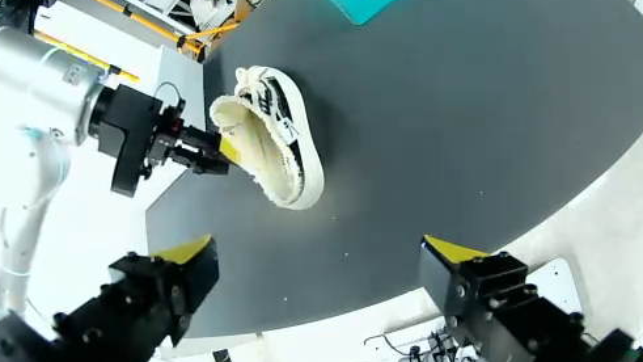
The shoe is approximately 12.2 cm in width.
